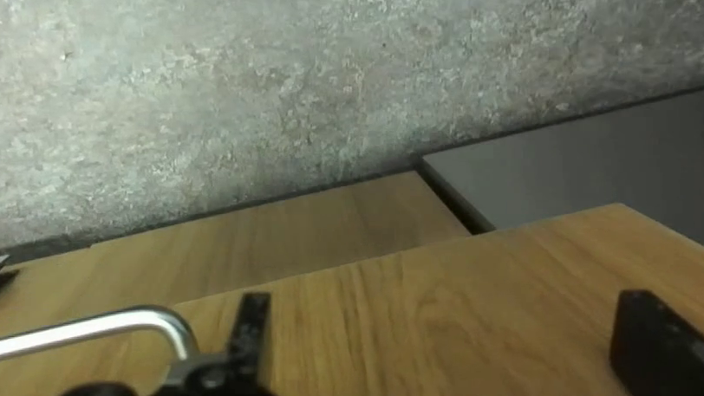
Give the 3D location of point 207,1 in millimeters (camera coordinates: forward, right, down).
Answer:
(895, -203, -274)

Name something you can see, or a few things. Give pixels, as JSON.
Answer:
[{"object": "metal handle", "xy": [27, 347]}]

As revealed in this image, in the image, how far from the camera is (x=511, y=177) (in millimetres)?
669

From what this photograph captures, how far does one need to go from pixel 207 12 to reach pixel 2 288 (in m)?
0.459

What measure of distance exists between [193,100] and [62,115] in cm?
19.6

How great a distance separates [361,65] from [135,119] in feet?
1.117

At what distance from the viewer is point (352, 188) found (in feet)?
2.674

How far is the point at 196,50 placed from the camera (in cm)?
91.1

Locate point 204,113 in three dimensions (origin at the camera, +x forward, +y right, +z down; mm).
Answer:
(931, -218, -123)

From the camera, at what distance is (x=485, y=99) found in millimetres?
935

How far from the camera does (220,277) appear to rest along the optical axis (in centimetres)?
59.2

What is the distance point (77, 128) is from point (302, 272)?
544 mm

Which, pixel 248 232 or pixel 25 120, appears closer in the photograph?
pixel 248 232

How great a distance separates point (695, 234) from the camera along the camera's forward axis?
0.460m

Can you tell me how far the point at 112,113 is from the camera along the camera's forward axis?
36.44 inches

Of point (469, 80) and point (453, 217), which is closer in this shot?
point (453, 217)

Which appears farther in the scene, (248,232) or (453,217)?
(248,232)

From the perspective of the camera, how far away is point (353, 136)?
94.6 cm
